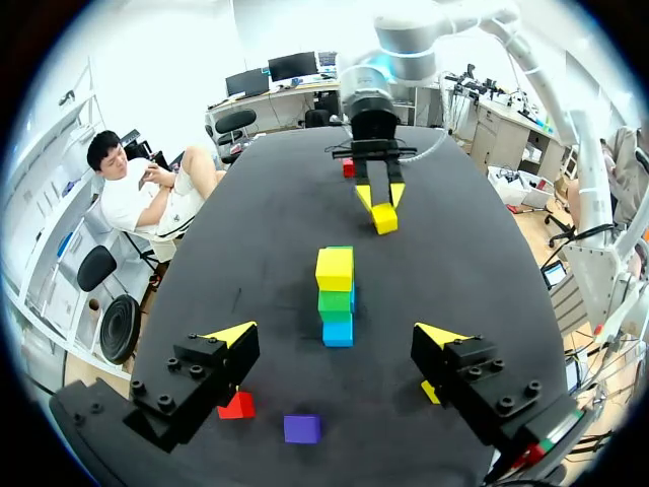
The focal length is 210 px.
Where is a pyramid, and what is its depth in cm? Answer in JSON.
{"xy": [336, 295], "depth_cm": 20.1}
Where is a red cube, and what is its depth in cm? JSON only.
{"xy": [236, 405], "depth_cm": 15.8}
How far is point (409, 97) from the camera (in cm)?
213.5
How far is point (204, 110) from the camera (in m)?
1.88
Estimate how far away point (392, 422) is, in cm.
16.2
